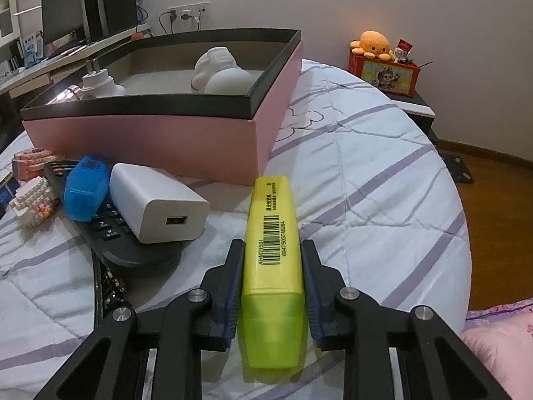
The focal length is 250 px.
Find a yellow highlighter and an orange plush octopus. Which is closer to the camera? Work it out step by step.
Yellow highlighter: at (272, 287), depth ≈ 8.8 cm
Orange plush octopus: at (374, 46), depth ≈ 91.6 cm
Depths: 8.8 < 91.6
Closer to the camera: yellow highlighter
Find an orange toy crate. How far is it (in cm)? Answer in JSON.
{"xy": [392, 77], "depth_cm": 99.0}
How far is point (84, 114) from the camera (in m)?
0.146
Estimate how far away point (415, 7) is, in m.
0.882
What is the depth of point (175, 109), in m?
0.131
